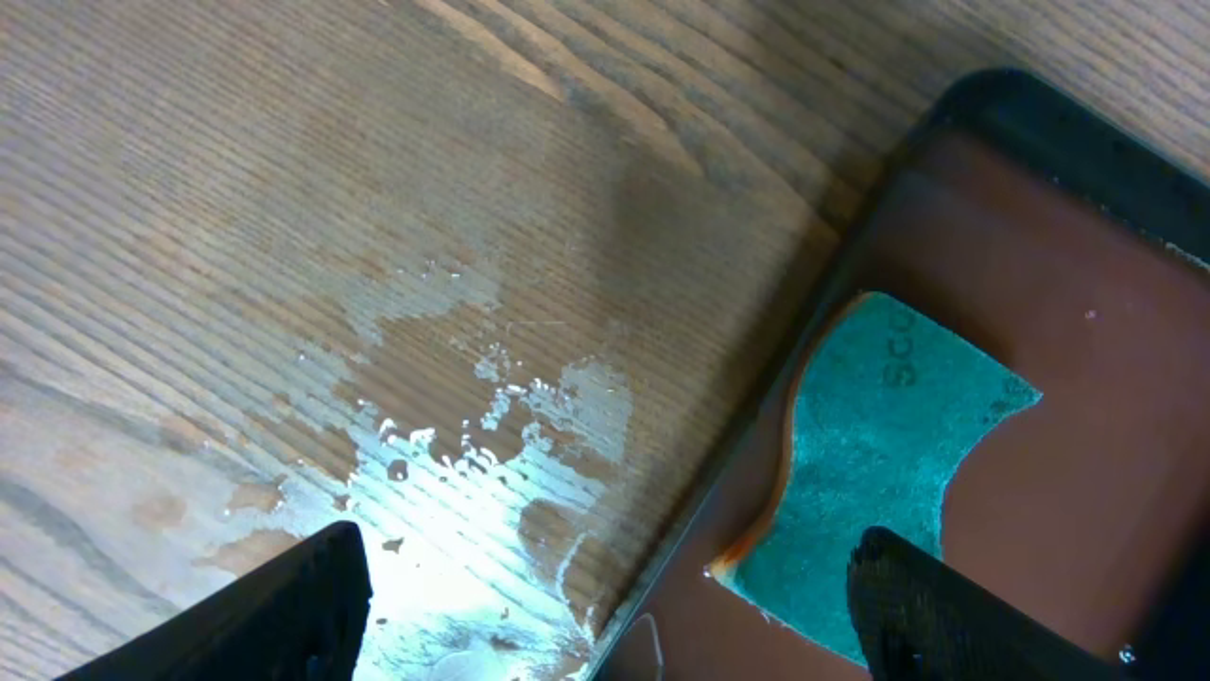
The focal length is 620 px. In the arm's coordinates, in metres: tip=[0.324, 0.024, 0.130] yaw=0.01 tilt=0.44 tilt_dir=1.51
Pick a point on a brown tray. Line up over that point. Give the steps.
Brown tray: at (605, 634)
Going straight down, the gripper lands at: (594, 422)
Gap right in the picture ≈ 0.005 m
Gap up in the picture ≈ -0.084 m
Picture right, in the arm's axes = (cos(yaw), sin(yaw)) = (cos(0.01), sin(0.01)) = (1.000, 0.010)
Picture up, in the arm's axes = (-sin(yaw), cos(yaw)) = (-0.010, 1.000)
Move = gap right * picture right + gap up * picture up = 0.005 * (1.000, 0.010) + (-0.084) * (-0.010, 1.000) = (0.006, -0.084) m
Target = tip + move = (0.324, 0.024) + (0.006, -0.084) = (0.330, -0.060) m
Length of the move = sqrt(0.006^2 + (-0.084)^2) = 0.084 m
Already lined up (within 0.02 m)? 0.084 >= 0.02, so no
